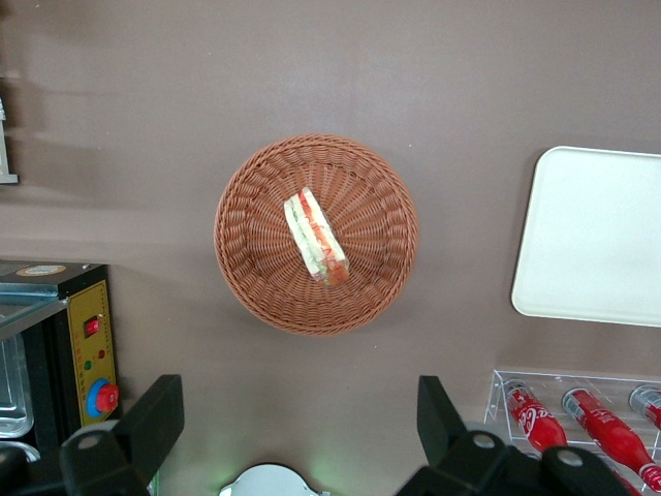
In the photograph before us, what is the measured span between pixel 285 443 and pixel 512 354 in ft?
1.404

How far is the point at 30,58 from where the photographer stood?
58.7cm

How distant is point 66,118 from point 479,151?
628 millimetres

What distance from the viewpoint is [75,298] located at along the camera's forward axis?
1.870 ft

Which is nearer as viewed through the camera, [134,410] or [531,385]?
[134,410]

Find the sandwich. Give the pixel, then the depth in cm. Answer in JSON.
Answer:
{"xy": [317, 238], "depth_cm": 53.0}

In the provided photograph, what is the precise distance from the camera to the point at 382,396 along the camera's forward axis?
695mm

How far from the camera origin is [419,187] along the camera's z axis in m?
0.616

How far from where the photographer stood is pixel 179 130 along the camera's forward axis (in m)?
0.605

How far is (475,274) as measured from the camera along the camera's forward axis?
0.644 metres

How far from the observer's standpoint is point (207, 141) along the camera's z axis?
60.7 cm

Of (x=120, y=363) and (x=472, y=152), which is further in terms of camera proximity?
(x=120, y=363)

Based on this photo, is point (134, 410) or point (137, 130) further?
point (137, 130)

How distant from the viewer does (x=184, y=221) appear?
25.03 inches

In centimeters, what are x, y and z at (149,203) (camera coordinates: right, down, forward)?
(-29.1, -8.0, 63.0)

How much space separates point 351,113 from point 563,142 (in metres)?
0.320

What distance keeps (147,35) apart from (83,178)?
0.237 m

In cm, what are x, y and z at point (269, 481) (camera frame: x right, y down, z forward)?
(-11.0, 38.9, 68.0)
